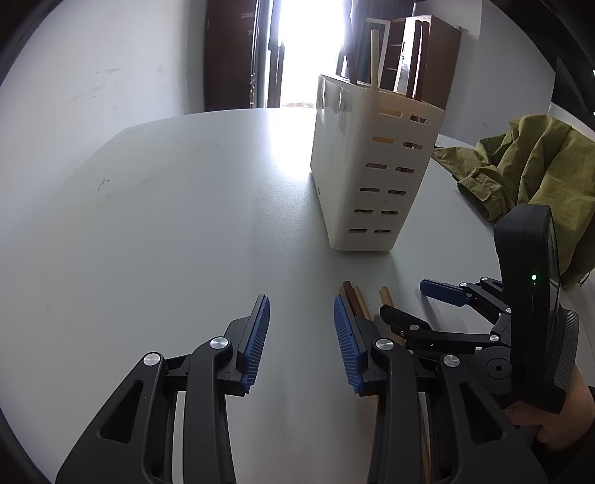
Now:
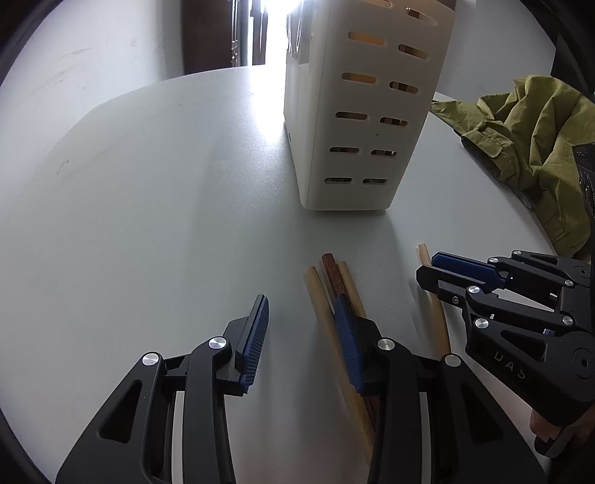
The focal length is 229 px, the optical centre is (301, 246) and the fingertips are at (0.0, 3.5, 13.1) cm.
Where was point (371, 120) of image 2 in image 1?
[382, 192]
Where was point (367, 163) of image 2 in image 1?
[378, 219]
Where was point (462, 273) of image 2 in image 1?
[442, 294]
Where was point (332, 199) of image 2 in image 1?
[353, 243]
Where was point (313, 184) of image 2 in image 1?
[340, 232]
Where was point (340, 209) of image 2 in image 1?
[357, 249]
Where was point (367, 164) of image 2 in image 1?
[378, 220]
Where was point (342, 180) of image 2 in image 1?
[360, 230]
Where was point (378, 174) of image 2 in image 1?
[385, 226]
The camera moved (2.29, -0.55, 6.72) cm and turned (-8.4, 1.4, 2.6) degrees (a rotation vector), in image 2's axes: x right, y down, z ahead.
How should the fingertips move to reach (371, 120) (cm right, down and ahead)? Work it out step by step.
Match in image 1: (382, 192)
Lens distortion: too large to triangulate
Depth ~ 11.1 cm
Right of the camera ~ 3.9 cm
Down from the camera ~ -7.1 cm
From the fingertips = (right, down, depth) - fingertips = (3.9, -7.1, 11.1) - (0.0, 3.5, 13.1) = (3.9, -10.6, -2.0) cm
Would closing now pinch that exact spot? no
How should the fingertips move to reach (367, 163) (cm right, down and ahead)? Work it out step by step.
Match in image 1: (378, 219)
Lens distortion: too large to triangulate
Depth ~ 13.6 cm
Right of the camera ~ 4.3 cm
Down from the camera ~ -5.4 cm
From the fingertips = (right, down, depth) - fingertips = (4.3, -5.4, 13.6) - (0.0, 3.5, 13.1) = (4.3, -8.9, 0.5) cm
Would closing now pinch that exact spot? no
